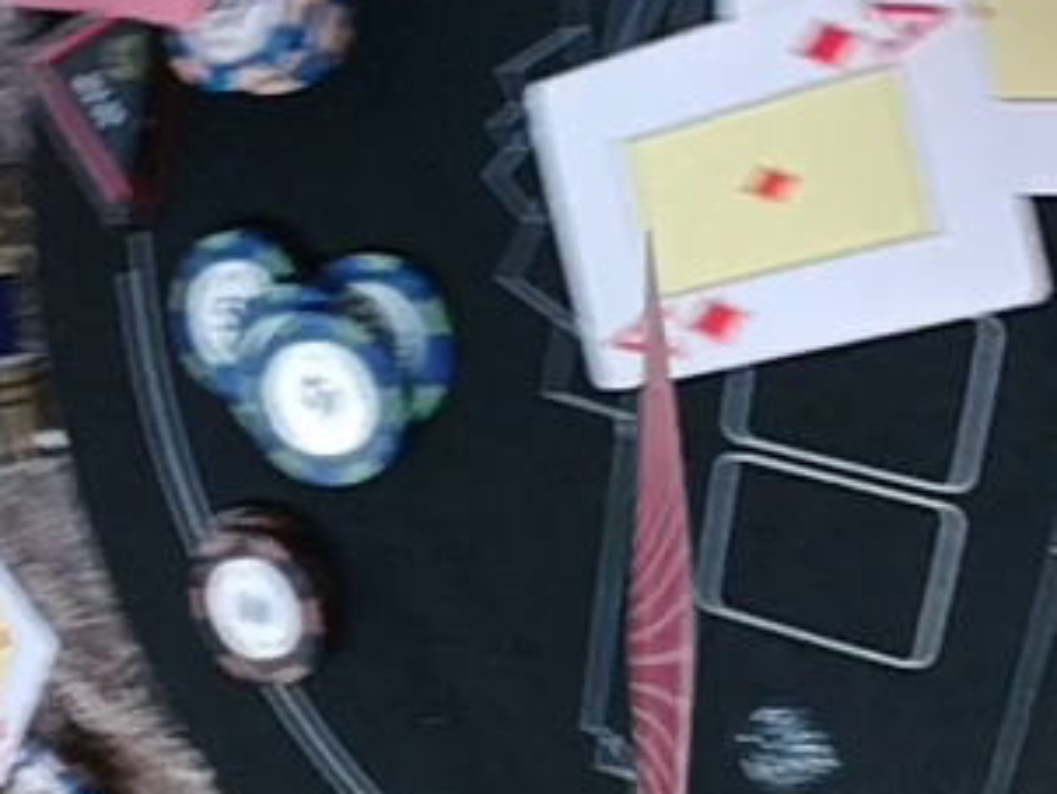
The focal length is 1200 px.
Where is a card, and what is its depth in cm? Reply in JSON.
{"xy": [799, 152], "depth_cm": 21.6}
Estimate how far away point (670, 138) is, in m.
0.226
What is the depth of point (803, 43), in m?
0.213
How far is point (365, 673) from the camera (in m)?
0.275
